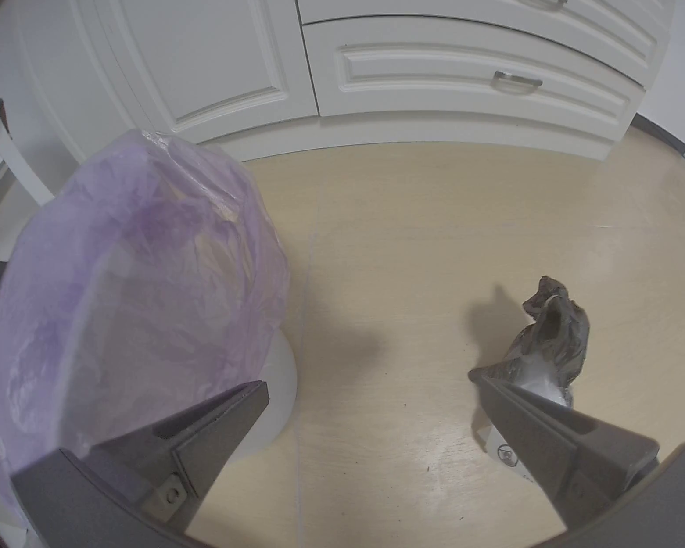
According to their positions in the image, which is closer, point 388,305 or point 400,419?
point 400,419

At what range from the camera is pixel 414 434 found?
0.672 feet

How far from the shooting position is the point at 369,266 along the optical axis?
0.317 m

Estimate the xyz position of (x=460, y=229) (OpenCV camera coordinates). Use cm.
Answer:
(18.3, -6.9, 32.2)

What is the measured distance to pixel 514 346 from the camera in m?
0.184

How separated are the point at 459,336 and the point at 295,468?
245 millimetres

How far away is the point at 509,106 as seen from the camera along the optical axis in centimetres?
32.6

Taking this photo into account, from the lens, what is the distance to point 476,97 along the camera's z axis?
329 mm

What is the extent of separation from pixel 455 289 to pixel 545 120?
1.555 ft

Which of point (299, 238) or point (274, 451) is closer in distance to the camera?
point (274, 451)

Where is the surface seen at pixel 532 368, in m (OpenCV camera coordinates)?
(0.173, 0.089, 0.157)

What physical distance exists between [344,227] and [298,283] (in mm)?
116

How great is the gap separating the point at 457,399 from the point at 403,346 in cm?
8.8

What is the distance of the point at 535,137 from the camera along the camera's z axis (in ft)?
1.233

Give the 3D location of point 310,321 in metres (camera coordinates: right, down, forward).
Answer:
(-0.042, 0.061, 0.293)

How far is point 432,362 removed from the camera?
23.9 centimetres

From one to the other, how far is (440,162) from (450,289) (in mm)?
287

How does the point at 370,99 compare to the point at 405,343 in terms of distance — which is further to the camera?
the point at 370,99

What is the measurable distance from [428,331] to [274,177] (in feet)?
1.396

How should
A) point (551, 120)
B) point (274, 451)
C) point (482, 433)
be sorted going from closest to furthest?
1. point (482, 433)
2. point (274, 451)
3. point (551, 120)

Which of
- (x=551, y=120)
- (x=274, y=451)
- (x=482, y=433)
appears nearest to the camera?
(x=482, y=433)

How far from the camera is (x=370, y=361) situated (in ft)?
0.835

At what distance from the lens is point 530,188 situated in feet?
1.131
